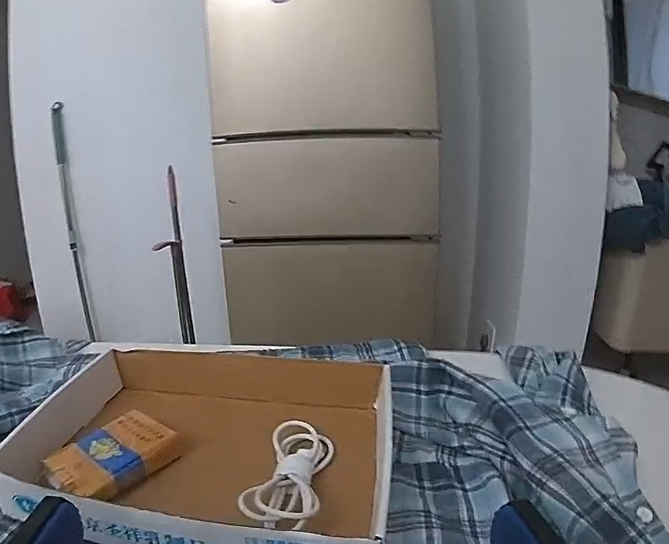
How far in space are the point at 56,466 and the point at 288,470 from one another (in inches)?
6.09

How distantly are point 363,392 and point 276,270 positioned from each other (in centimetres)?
81.4

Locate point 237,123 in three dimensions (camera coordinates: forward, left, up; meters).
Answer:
(1.077, 0.215, 0.351)

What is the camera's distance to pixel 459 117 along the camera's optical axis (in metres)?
1.56

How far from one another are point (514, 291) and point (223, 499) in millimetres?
1191

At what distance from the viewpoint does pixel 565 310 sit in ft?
4.16

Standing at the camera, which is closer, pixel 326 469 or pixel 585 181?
pixel 326 469

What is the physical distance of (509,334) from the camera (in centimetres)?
133.6

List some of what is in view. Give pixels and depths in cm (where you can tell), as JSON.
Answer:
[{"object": "white cable", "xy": [290, 478]}, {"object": "yellow packet", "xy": [113, 452], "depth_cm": 27.9}]

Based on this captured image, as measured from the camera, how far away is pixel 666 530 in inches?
8.56

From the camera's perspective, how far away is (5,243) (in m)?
3.01

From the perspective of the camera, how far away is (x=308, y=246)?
1.15m

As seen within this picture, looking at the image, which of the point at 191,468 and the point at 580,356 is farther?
the point at 580,356

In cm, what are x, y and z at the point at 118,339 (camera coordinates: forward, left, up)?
(176.1, 84.7, -24.6)

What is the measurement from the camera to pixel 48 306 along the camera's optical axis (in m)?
1.72

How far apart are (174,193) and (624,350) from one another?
140.6 centimetres

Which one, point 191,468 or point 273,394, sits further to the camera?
point 273,394

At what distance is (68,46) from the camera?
1468 mm
